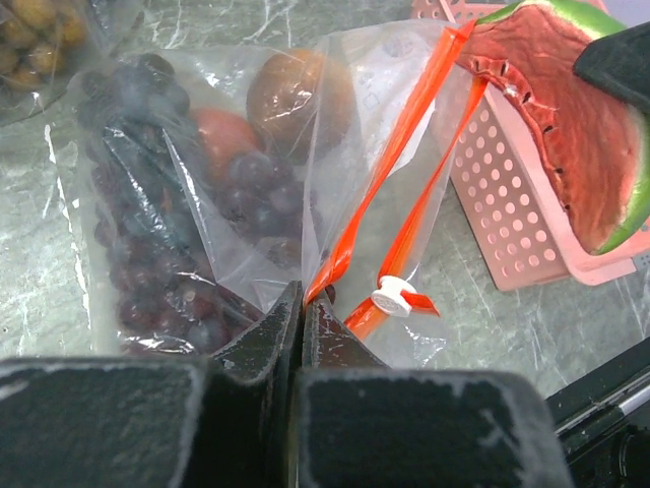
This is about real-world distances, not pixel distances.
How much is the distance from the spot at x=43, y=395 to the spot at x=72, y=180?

Around 28.6 cm.

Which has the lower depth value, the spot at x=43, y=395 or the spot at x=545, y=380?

The spot at x=43, y=395.

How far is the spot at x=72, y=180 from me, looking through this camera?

Around 27.1 cm.

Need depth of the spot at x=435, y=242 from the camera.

Around 34.5 cm.

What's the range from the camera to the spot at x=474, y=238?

Around 36.0 cm.

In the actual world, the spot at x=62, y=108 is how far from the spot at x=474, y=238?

Around 34.7 cm.

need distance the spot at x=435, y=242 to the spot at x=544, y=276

Around 8.9 cm.

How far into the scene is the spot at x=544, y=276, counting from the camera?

Around 29.5 cm.

